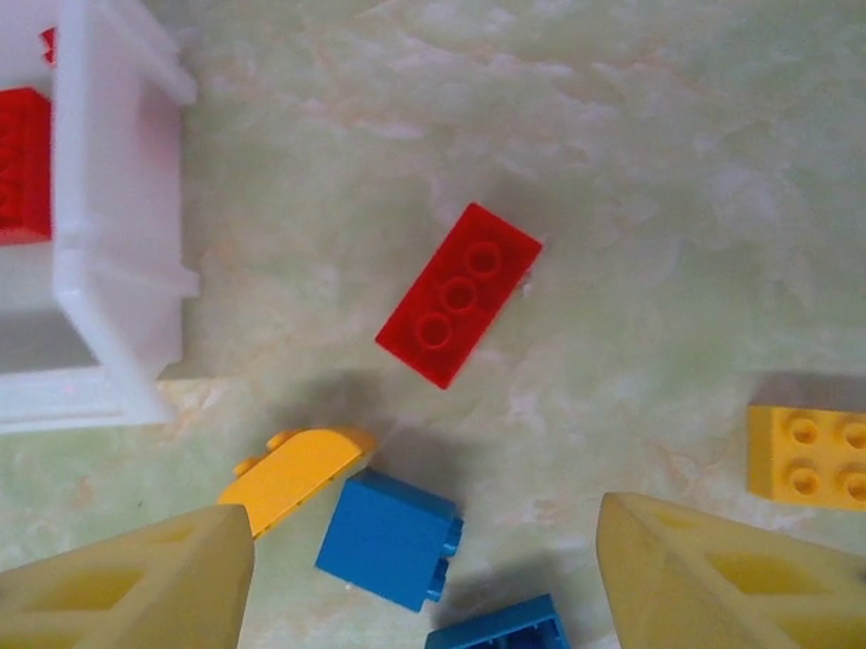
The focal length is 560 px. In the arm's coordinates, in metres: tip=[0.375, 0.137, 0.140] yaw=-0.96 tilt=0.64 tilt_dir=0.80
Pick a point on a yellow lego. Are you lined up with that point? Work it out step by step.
Yellow lego: pixel (806, 452)
Going straight down, the gripper lands at: (470, 462)
Error right in the picture: about 0.113 m
Error up in the picture: about 0.003 m
Picture right, in the arm's axes = (cos(yaw), sin(yaw)) = (cos(-0.96), sin(-0.96)) = (0.574, -0.819)
Picture up, in the arm's axes = (-sin(yaw), cos(yaw)) = (0.819, 0.574)
Move = error right * picture right + error up * picture up = 0.113 * (0.574, -0.819) + 0.003 * (0.819, 0.574) = (0.067, -0.091) m
Target = tip + move = (0.375, 0.137) + (0.067, -0.091) = (0.442, 0.046) m
Distance to move = sqrt(0.067^2 + (-0.091)^2) = 0.113 m
Lined up (within 0.02 m)? 0.113 >= 0.02, so no
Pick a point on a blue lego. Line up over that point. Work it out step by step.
Blue lego: pixel (391, 538)
Going straight down, the gripper lands at: (470, 462)
Error right in the picture: about -0.025 m
Error up in the picture: about -0.022 m
Picture right, in the arm's axes = (cos(yaw), sin(yaw)) = (cos(-0.96), sin(-0.96)) = (0.574, -0.819)
Picture up, in the arm's axes = (-sin(yaw), cos(yaw)) = (0.819, 0.574)
Move = error right * picture right + error up * picture up = -0.025 * (0.574, -0.819) + (-0.022) * (0.819, 0.574) = (-0.032, 0.008) m
Target = tip + move = (0.375, 0.137) + (-0.032, 0.008) = (0.343, 0.145) m
Distance to move = sqrt((-0.032)^2 + 0.008^2) = 0.033 m
Lined up already (within 0.02 m)? 0.033 >= 0.02, so no
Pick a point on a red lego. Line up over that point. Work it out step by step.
Red lego: pixel (484, 257)
Going straight down, the gripper lands at: (470, 462)
Error right in the picture: about 0.010 m
Error up in the picture: about 0.075 m
Picture right, in the arm's axes = (cos(yaw), sin(yaw)) = (cos(-0.96), sin(-0.96)) = (0.574, -0.819)
Picture up, in the arm's axes = (-sin(yaw), cos(yaw)) = (0.819, 0.574)
Move = error right * picture right + error up * picture up = 0.010 * (0.574, -0.819) + 0.075 * (0.819, 0.574) = (0.067, 0.035) m
Target = tip + move = (0.375, 0.137) + (0.067, 0.035) = (0.442, 0.172) m
Distance to move = sqrt(0.067^2 + 0.035^2) = 0.076 m
Lined up already (within 0.02 m)? 0.076 >= 0.02, so no
